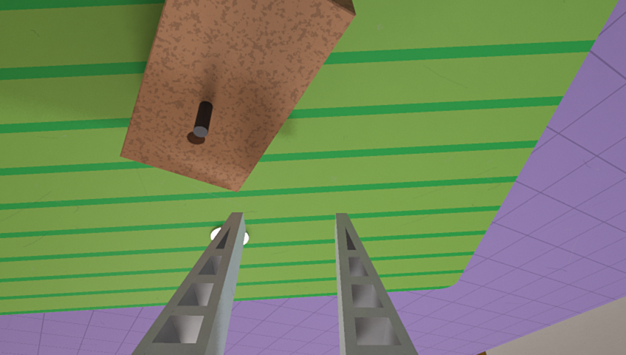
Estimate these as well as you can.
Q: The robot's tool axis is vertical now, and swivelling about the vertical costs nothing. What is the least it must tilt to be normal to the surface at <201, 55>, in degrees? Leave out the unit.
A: 0
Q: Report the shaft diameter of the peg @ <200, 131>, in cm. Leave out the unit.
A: 0.5
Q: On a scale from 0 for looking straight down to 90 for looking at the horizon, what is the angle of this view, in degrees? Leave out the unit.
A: 48
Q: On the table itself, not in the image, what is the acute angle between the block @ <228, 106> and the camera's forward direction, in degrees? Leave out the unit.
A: 33
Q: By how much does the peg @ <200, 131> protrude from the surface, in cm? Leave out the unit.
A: 1.3
